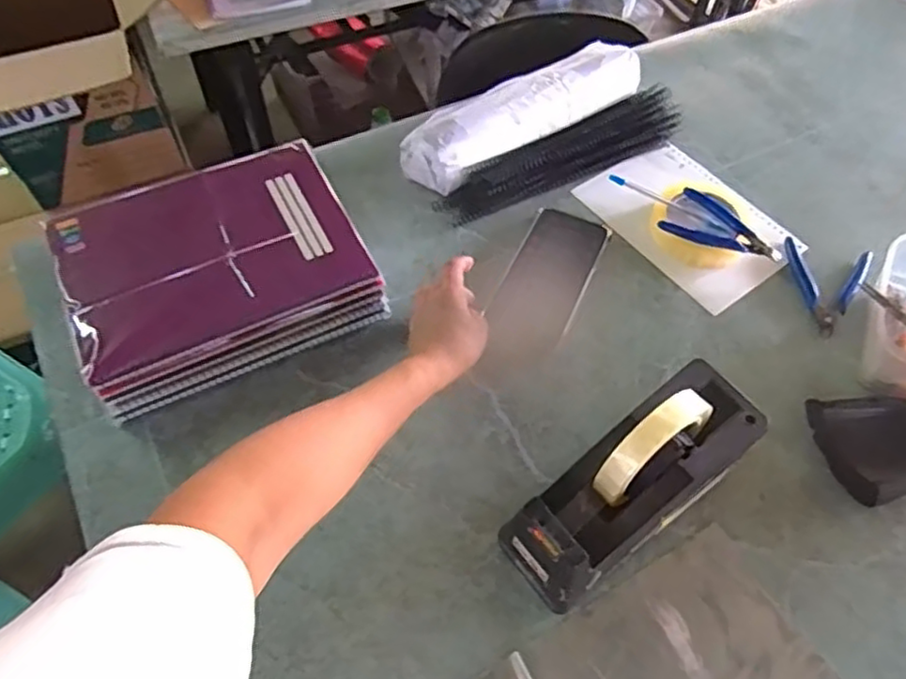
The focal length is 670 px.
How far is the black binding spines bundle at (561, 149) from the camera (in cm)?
77.4
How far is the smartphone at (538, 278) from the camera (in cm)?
66.0
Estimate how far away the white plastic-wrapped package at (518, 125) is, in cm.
77.4
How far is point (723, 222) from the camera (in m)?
0.697
